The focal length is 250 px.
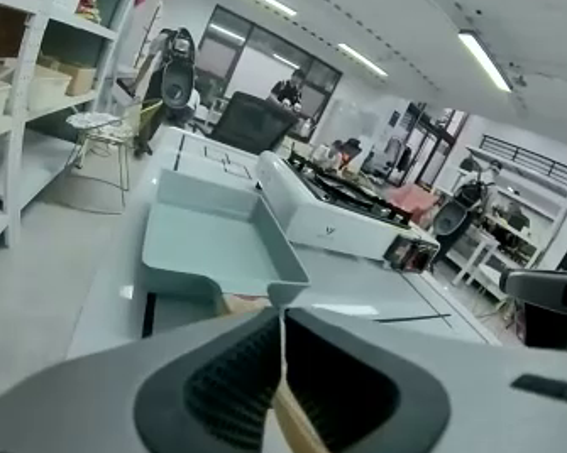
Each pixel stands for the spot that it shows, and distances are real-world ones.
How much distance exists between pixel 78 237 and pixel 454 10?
3.879 metres

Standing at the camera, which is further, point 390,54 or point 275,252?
point 390,54

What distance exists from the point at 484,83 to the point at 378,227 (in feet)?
15.447

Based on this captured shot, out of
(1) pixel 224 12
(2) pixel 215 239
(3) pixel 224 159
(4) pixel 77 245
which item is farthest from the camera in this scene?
(1) pixel 224 12

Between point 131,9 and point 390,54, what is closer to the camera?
point 131,9

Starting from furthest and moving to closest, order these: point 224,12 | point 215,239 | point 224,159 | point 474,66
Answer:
point 224,12
point 474,66
point 224,159
point 215,239

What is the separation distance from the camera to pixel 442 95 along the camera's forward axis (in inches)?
159.00

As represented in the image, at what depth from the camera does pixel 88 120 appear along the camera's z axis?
121.4cm

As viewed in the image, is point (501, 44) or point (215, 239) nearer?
point (215, 239)

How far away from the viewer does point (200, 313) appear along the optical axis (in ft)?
0.686

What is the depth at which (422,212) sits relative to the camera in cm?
375.5

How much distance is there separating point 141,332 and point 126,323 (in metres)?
0.013

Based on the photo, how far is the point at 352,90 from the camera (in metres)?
4.438

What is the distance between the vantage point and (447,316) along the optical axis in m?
0.398

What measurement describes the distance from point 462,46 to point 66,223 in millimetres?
4609

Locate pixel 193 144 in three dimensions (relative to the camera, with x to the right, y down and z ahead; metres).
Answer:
(-0.239, -0.214, 0.630)

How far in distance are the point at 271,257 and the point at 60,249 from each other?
1.298 m

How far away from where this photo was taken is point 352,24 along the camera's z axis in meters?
3.454

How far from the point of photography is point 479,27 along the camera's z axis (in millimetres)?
1972

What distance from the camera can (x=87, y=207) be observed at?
136.7cm

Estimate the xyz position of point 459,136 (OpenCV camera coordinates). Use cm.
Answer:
(346.2, -167.7, 419.7)

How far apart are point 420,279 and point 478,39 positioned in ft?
9.710

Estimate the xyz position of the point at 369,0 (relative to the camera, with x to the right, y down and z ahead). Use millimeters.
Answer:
(1215, -3075, 2597)
